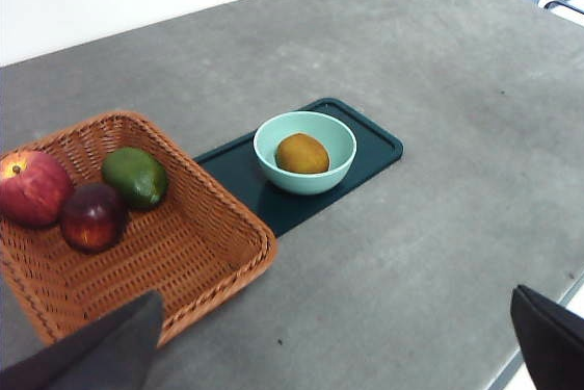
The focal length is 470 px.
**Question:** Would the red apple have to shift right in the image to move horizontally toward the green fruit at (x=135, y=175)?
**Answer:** yes

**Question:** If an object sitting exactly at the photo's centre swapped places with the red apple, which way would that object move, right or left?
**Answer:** left

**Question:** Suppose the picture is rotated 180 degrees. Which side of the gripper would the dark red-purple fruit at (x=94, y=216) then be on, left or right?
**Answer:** right

